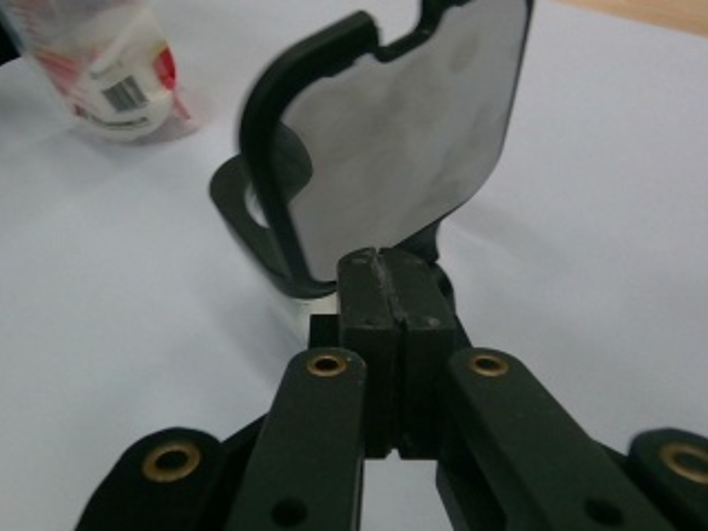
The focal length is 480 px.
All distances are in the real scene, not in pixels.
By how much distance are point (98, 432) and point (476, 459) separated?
214 millimetres

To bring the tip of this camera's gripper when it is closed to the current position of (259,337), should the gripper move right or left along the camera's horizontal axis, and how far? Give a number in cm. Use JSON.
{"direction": "left", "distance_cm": 5.2}

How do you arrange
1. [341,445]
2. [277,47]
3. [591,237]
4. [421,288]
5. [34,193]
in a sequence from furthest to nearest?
[277,47] > [34,193] > [591,237] > [421,288] > [341,445]

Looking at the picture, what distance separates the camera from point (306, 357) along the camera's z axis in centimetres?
7.7

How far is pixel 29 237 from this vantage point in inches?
12.37

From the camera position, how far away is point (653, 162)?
25.7 cm

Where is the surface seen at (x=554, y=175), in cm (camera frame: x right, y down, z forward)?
(10.9, -4.9, 26.4)

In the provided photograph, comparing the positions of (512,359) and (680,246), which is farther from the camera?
(680,246)

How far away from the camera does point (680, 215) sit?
23.4cm

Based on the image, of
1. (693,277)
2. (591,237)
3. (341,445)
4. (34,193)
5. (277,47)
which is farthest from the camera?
(277,47)

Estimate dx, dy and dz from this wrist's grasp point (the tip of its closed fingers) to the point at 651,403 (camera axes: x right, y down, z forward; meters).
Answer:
(0.108, 0.044, 0.073)

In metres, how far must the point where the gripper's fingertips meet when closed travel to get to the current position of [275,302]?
0.14

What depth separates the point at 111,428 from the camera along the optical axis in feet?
0.72

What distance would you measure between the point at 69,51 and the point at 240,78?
0.12 meters

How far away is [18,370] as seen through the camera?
0.820ft

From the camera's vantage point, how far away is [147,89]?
312 millimetres

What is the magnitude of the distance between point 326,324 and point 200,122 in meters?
0.30

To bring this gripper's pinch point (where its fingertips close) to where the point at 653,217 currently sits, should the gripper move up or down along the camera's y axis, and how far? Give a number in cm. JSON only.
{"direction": "up", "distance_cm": 3.2}

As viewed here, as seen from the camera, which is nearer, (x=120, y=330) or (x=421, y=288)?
(x=421, y=288)

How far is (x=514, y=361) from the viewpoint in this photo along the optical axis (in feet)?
0.25

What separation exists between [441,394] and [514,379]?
1.3 cm

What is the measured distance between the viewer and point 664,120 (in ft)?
0.90

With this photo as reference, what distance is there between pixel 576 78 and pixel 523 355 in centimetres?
20.1

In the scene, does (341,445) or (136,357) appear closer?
(341,445)

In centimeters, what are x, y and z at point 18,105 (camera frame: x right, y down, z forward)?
(-30.3, -14.5, 42.1)

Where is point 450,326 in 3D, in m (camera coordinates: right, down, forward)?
(0.016, 0.010, 0.082)
